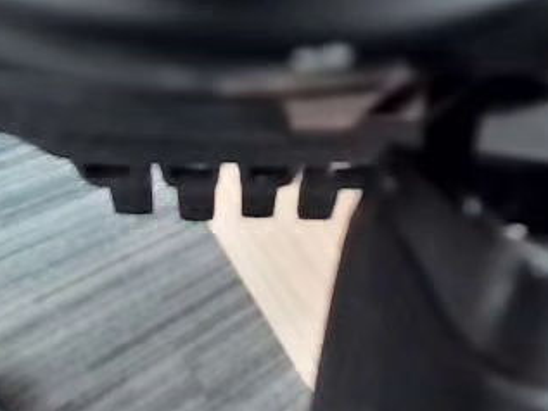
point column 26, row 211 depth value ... 22.3 in.
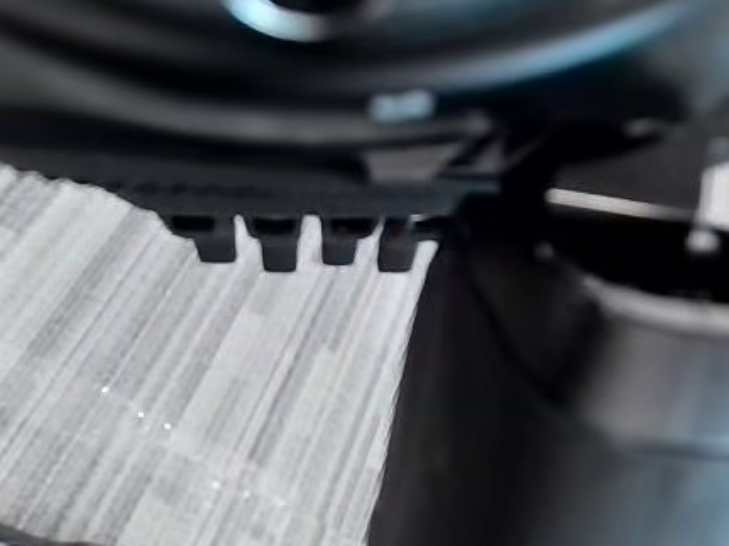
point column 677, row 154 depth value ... 1.9 in.
